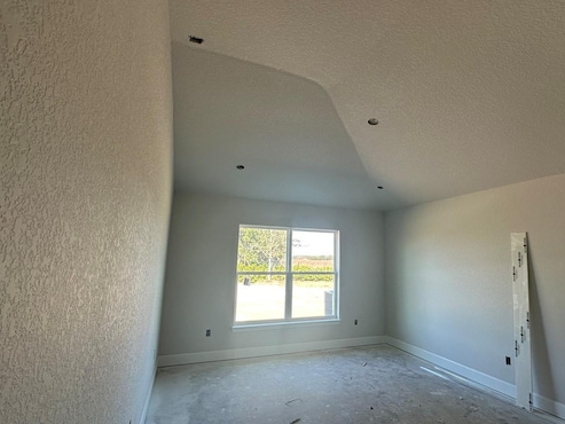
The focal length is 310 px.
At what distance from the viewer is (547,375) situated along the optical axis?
9.97ft

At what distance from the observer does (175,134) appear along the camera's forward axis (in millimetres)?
3397

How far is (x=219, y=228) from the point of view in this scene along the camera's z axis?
498 centimetres

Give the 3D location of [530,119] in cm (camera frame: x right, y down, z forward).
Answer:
(214, -80, 250)

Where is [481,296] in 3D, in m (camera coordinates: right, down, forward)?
(2.61, 1.10, 3.83)

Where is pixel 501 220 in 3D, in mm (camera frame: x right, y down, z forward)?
(2773, 108, 3687)

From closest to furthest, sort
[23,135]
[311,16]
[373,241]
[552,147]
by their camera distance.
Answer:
[23,135]
[311,16]
[552,147]
[373,241]

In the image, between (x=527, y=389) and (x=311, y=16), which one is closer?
(x=311, y=16)

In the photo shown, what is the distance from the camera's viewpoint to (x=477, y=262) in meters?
3.94

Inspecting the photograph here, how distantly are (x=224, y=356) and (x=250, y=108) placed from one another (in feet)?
12.0

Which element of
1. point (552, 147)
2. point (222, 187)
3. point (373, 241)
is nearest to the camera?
point (552, 147)

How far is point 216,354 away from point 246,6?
4449mm

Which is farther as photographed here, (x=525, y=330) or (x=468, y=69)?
(x=525, y=330)

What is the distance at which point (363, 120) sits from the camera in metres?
3.13

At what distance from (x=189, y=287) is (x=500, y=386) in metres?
4.27

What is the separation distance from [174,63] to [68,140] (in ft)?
6.91

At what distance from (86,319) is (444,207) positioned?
4768 mm

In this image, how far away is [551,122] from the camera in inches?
96.9

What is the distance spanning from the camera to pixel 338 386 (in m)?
3.68

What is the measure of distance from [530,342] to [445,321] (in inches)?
49.0

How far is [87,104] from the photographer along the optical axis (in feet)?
2.46

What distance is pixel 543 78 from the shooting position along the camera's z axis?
2077 millimetres

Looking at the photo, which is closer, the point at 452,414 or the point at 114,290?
the point at 114,290
